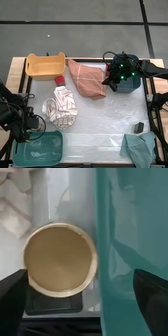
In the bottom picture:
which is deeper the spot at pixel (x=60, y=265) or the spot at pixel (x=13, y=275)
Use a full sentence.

Comparing the spot at pixel (x=13, y=275) and the spot at pixel (x=60, y=265), the more distant object is the spot at pixel (x=60, y=265).

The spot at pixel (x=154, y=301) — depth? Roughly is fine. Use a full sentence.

Relative to the camera, the spot at pixel (x=154, y=301) sits at a depth of 4in.

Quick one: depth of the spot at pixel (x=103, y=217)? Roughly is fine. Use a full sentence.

The depth of the spot at pixel (x=103, y=217) is 10in.

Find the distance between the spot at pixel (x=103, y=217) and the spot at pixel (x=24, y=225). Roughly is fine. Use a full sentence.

The spot at pixel (x=103, y=217) and the spot at pixel (x=24, y=225) sit about 4in from each other.

